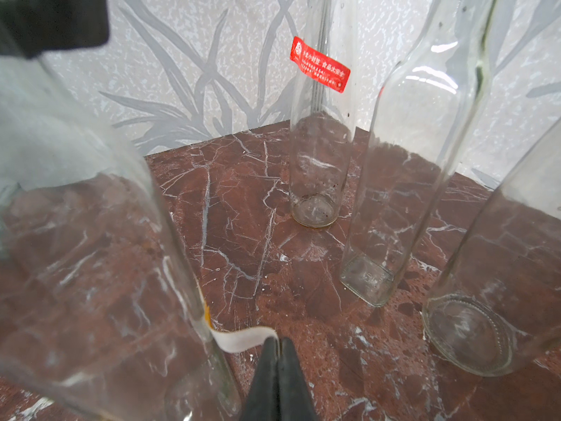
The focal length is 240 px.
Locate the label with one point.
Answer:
[244, 337]

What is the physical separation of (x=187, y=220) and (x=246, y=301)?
15.6cm

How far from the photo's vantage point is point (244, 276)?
10.68 inches

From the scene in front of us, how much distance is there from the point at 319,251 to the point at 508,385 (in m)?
0.19

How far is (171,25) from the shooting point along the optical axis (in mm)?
466

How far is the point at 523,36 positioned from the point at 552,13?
0.03 metres

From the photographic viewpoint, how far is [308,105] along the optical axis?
24.3 centimetres

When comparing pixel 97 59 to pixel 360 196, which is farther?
pixel 97 59

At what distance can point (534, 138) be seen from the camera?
0.35m

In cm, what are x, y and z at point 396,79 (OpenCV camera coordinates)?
(7.0, -7.4, 14.5)

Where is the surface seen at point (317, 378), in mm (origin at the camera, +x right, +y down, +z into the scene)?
(31, 130, 197)

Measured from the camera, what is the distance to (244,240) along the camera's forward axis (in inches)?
12.29

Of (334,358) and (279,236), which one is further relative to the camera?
(279,236)

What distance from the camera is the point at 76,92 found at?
442 millimetres

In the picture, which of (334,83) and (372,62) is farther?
(372,62)

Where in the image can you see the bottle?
(74,255)

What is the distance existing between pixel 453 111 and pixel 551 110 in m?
0.35

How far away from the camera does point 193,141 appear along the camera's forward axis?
59.7cm

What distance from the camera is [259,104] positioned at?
63.9 centimetres
